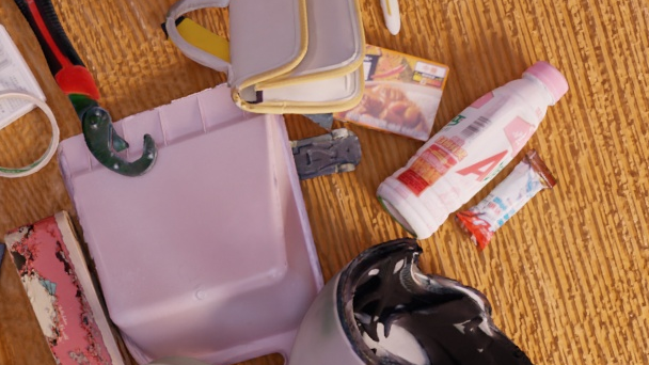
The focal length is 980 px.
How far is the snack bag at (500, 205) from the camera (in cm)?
93.7
